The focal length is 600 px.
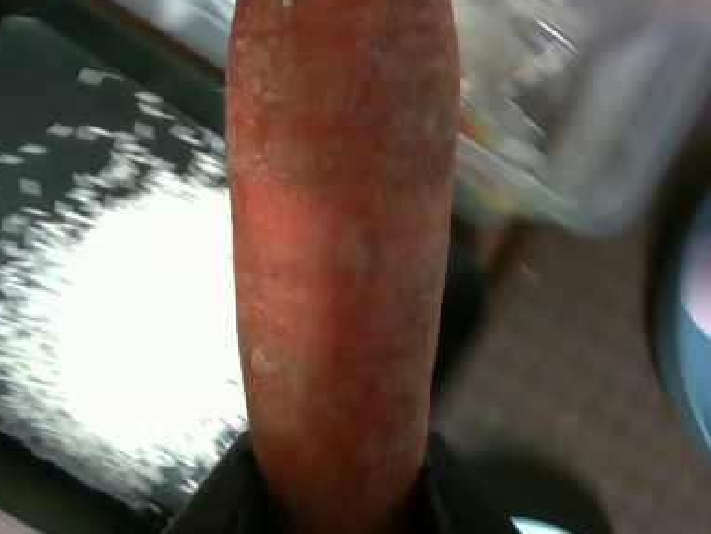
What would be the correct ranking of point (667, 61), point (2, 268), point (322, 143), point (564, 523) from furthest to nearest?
point (564, 523) → point (2, 268) → point (667, 61) → point (322, 143)

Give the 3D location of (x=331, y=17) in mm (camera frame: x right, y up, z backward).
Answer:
(-2, 25, -59)

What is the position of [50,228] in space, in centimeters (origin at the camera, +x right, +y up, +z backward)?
(-13.9, 1.8, -26.7)

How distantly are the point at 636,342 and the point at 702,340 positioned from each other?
0.114 ft

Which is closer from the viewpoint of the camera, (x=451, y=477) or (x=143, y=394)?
(x=451, y=477)

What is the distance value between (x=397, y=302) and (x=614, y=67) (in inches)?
10.33

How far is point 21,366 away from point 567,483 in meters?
0.263

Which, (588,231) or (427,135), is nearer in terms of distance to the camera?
(427,135)

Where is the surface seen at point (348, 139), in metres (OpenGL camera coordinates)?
(-0.001, 0.013, -0.060)

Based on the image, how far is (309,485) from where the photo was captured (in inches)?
2.88

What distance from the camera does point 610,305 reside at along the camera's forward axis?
12.14 inches

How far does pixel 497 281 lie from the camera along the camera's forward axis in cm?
29.8

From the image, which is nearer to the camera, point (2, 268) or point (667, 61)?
point (667, 61)

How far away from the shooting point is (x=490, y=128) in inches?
10.99

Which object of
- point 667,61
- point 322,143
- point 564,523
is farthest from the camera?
point 564,523

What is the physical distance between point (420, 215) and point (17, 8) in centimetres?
28.1

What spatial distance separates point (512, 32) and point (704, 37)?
0.078m

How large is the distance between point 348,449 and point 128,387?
0.225 m

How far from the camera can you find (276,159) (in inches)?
2.42

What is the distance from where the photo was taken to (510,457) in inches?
11.64

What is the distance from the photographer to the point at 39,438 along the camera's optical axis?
0.860ft

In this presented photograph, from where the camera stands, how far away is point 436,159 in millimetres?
66

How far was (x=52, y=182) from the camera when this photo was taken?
26.9 centimetres
